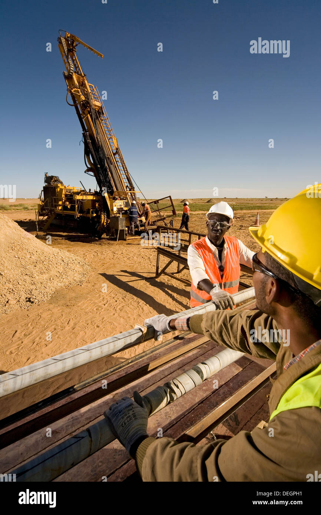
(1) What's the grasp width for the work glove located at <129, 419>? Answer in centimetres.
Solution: approximately 11.5 cm
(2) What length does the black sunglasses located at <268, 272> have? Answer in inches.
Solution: approximately 6.0 in
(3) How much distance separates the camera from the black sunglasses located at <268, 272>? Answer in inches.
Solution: approximately 26.1 in
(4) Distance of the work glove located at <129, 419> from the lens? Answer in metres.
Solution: approximately 0.726 m
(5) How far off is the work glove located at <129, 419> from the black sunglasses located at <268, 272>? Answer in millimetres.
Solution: approximately 518 mm
